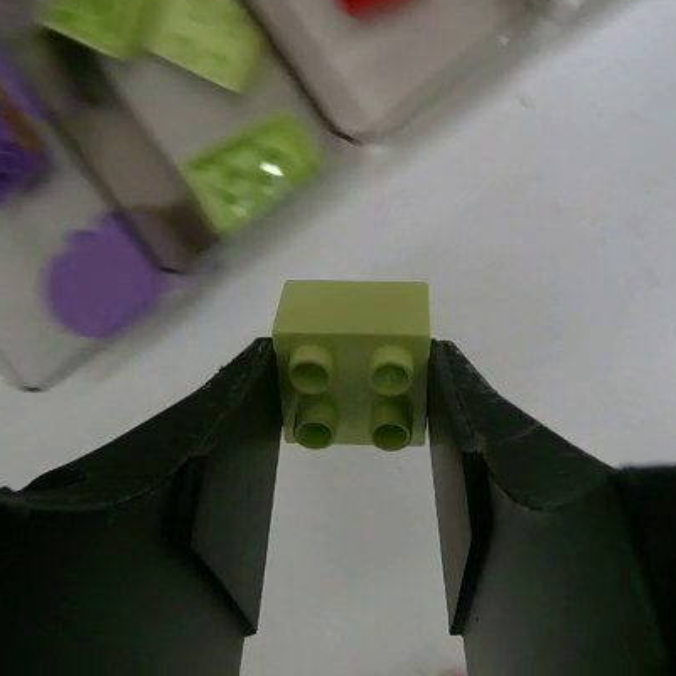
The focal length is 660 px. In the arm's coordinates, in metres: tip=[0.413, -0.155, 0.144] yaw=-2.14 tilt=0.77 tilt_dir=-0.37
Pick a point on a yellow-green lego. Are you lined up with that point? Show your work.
Yellow-green lego: at (353, 331)
Going straight down, the gripper lands at: (353, 352)
Offset right in the image ≈ 0.004 m
Offset up in the image ≈ 0.009 m
Image right, in the arm's axes = (cos(yaw), sin(yaw)) = (cos(-2.14), sin(-2.14)) = (-0.539, -0.842)
Image up, in the arm's axes = (-sin(yaw), cos(yaw)) = (0.842, -0.539)
Move = offset right × image right + offset up × image up = 0.004 × (-0.539, -0.842) + 0.009 × (0.842, -0.539) = (0.005, -0.008) m
Goal = tip + move = (0.413, -0.155) + (0.005, -0.008) = (0.418, -0.163) m
Length of the move = √(0.005² + (-0.008)²) = 0.009 m
Lined up (within 0.02 m)? 0.009 < 0.02, so yes
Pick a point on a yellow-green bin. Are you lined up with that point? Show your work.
Yellow-green bin: at (241, 171)
Going straight down, the gripper lands at: (353, 352)
Offset right in the image ≈ -0.066 m
Offset up in the image ≈ 0.044 m
Image right, in the arm's axes = (cos(yaw), sin(yaw)) = (cos(-2.14), sin(-2.14)) = (-0.539, -0.842)
Image up, in the arm's axes = (-sin(yaw), cos(yaw)) = (0.842, -0.539)
Move = offset right × image right + offset up × image up = -0.066 × (-0.539, -0.842) + 0.044 × (0.842, -0.539) = (0.073, 0.032) m
Goal = tip + move = (0.413, -0.155) + (0.073, 0.032) = (0.486, -0.123) m
Length of the move = √(0.073² + 0.032²) = 0.080 m
Lined up (within 0.02 m)? 0.080 ≥ 0.02, so no
